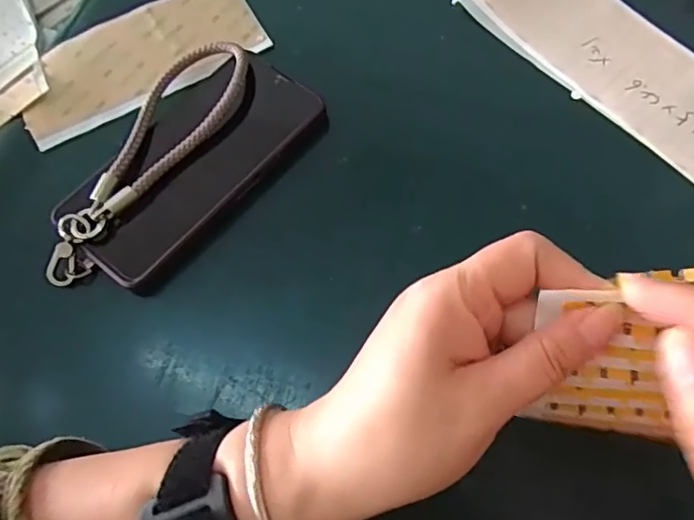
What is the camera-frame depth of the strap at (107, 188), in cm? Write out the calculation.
Opposite edges: (247, 51), (45, 275)
True span across the view: about 18.5 cm
Span in the image = sqrt((247 - 45)^2 + (275 - 51)^2) = 302 px
Focal length: about 540 px
Depth = focal length * true span / span in the image = 540 * 18.5 / 302 = 33.1 cm
